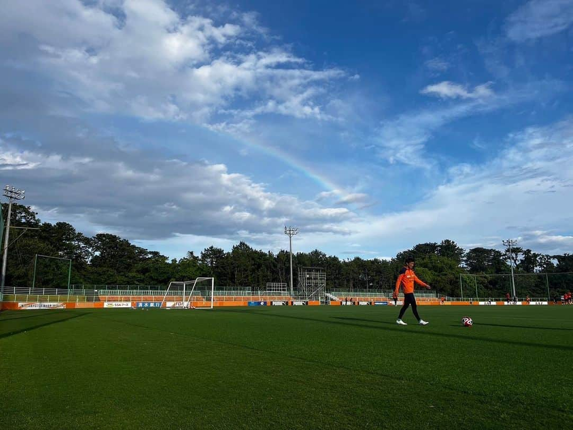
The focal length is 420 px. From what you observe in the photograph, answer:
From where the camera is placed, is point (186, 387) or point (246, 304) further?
point (246, 304)

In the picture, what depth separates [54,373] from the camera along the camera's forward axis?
19.8ft

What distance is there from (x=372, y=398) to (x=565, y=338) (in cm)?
722

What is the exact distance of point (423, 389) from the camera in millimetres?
4727

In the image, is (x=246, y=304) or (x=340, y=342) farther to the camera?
(x=246, y=304)

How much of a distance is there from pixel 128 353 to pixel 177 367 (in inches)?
78.2

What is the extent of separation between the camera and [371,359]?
6750 millimetres

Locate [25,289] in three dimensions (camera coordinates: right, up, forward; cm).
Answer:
(-2607, -744, 4158)

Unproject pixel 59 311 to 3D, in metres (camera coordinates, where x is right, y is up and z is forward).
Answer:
(-17.46, -7.41, 32.08)

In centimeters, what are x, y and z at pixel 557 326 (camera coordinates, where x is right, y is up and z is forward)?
(852, -351, 1310)

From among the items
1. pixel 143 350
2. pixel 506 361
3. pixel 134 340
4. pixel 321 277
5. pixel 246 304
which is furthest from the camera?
pixel 321 277

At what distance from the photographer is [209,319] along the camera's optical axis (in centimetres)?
1832

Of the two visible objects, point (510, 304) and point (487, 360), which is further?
point (510, 304)

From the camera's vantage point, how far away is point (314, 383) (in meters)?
5.16

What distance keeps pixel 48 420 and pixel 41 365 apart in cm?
336

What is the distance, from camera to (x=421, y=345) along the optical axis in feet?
27.1

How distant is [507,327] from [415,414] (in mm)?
10544

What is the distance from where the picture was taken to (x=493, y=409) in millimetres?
3934

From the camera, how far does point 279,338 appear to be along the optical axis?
1012 centimetres

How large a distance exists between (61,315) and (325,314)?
1488cm

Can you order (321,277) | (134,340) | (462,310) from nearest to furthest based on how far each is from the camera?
(134,340), (462,310), (321,277)

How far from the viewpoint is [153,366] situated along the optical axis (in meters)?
6.48

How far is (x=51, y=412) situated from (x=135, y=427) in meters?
1.08
